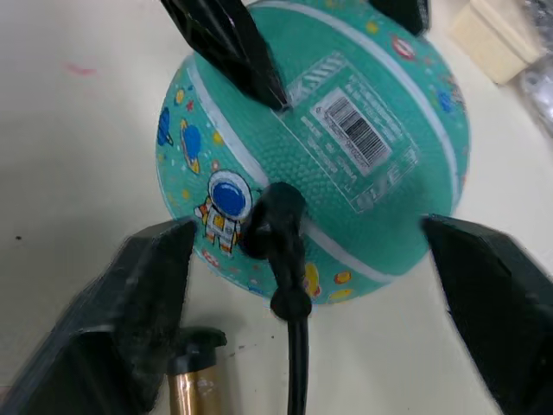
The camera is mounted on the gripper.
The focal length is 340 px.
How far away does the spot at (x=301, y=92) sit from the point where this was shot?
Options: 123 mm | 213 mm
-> 123 mm
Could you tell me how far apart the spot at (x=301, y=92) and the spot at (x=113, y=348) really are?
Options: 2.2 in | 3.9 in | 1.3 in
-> 3.9 in
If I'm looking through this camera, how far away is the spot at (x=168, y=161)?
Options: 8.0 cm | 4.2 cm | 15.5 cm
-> 15.5 cm
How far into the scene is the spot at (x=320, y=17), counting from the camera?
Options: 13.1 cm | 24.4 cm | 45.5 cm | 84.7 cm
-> 13.1 cm
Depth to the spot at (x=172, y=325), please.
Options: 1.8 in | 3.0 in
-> 3.0 in
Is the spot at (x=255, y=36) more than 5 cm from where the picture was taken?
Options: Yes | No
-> Yes
